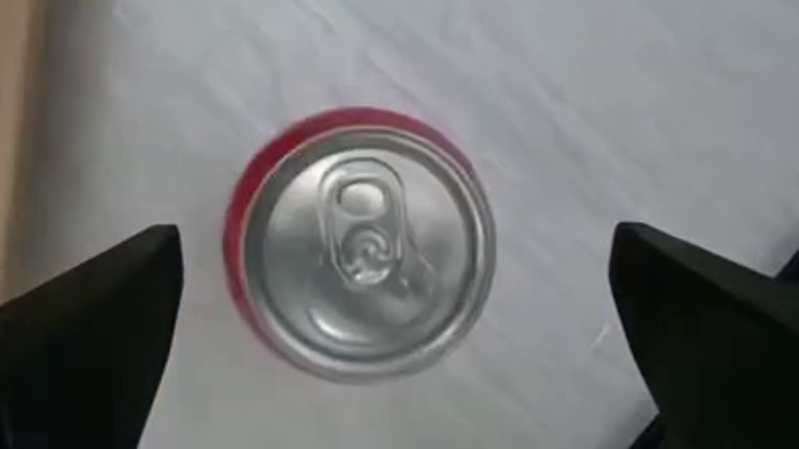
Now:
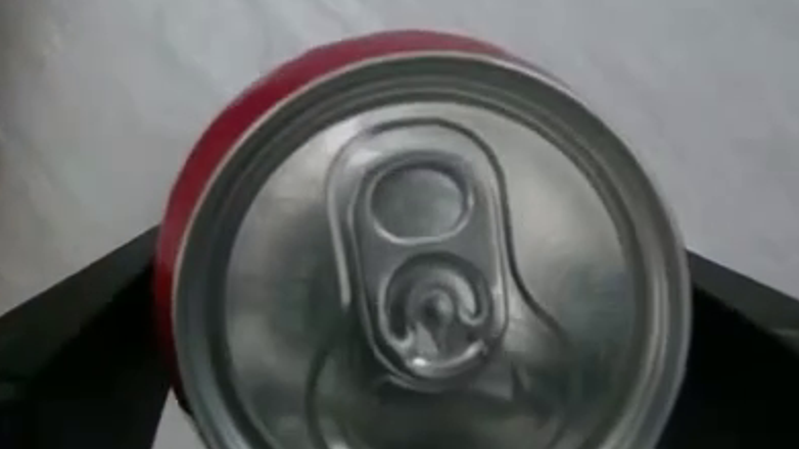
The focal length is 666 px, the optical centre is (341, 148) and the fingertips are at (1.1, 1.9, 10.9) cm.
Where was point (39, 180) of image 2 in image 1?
[111, 190]
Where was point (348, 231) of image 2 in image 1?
[326, 213]
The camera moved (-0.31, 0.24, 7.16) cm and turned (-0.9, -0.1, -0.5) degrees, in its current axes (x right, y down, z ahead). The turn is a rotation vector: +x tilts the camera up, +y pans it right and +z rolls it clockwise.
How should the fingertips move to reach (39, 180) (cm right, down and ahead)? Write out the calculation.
Match in image 1: (111, 190)
Lens distortion: small
With the camera's turn undone = (111, 190) rotated by (0.9, 0.1, 0.5) degrees = (112, 177)
Shift in x = 112 - 39 = 73 px
Pixels from centre = 112 - 341 = -229 px
Depth = (focal length * move right - pixels from centre * move ahead) / shift = (666 * (-0.31) - (-229) * 7.16) / 73 = (-206.46 - (-1639.64)) / 73 = 1433.18 / 73 = 19.6 cm
Right of the camera = (x - centre x) * depth / focal length = (39 - 341) * 19.6 / 666 = -8.9 cm
Down from the camera = (y - centre y) * depth / focal length = (180 - 148) * 19.6 / 666 = 0.9 cm
Offset = (right, down, depth) - fingertips = (-8.9, 0.9, 19.6) - (1.1, 1.9, 10.9) = (-10.0, -1.0, 8.7) cm
Between the fingers? no
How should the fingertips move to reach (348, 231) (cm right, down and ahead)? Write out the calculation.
Match in image 1: (326, 213)
Lens distortion: small
With the camera's turn undone = (326, 213) rotated by (0.9, 0.1, 0.5) degrees = (327, 202)
Shift in y = 202 - 231 = -29 px
Pixels from centre = 202 - 148 = 54 px
Depth = (focal length * move down - pixels from centre * move ahead) / shift = (666 * 0.24 - 54 * 7.16) / (-29) = (159.84 - 386.64) / (-29) = -226.8 / (-29) = 7.8 cm
Right of the camera = (x - centre x) * depth / focal length = (348 - 341) * 7.8 / 666 = 0.1 cm
Down from the camera = (y - centre y) * depth / focal length = (231 - 148) * 7.8 / 666 = 1.0 cm
Offset = (right, down, depth) - fingertips = (0.1, 1.0, 7.8) - (1.1, 1.9, 10.9) = (-1.0, -0.9, -3.1) cm
Between the fingers? no
